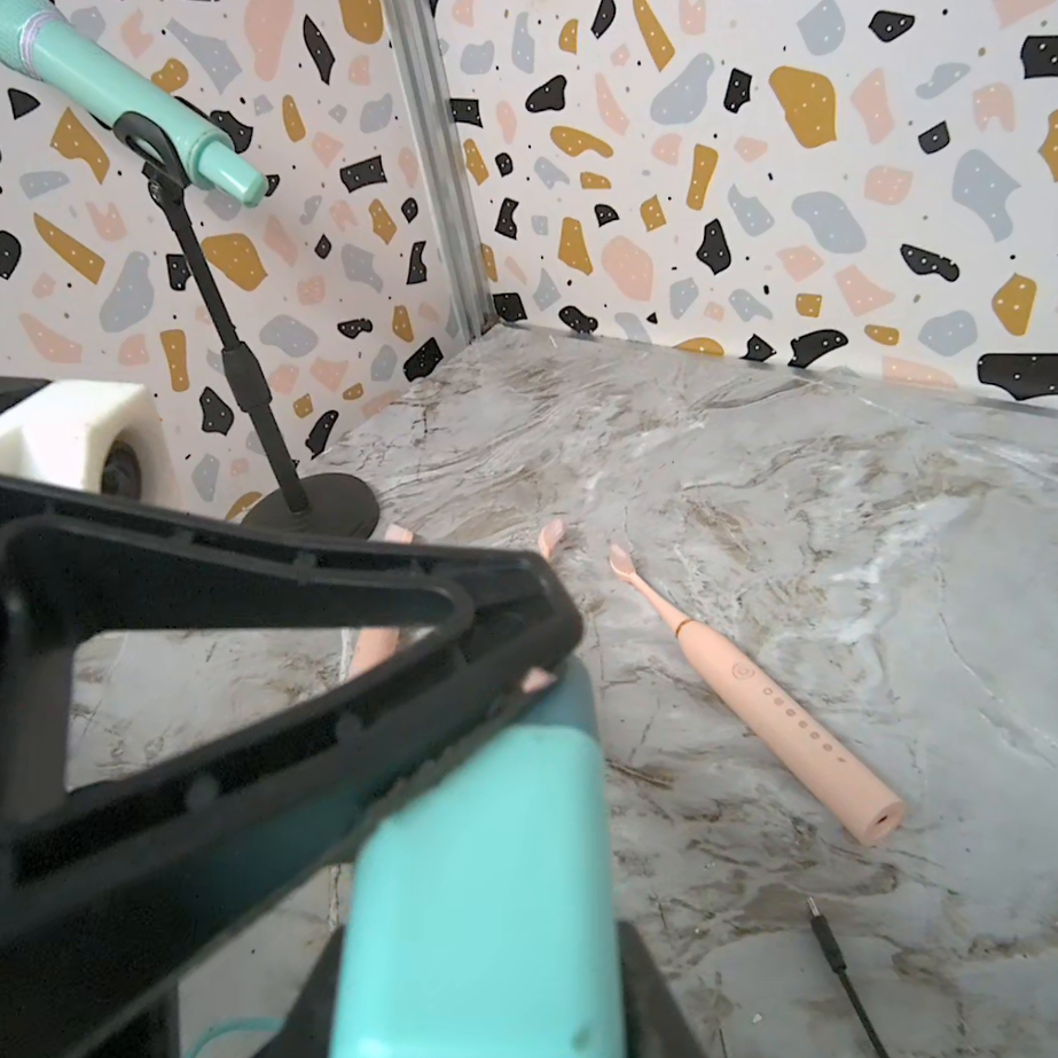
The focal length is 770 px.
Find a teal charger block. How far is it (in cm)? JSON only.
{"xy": [475, 1052], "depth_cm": 6.3}
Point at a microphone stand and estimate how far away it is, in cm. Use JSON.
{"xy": [322, 498], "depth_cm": 61.6}
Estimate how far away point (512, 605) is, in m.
0.095
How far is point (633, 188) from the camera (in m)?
0.690
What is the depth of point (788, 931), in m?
0.310
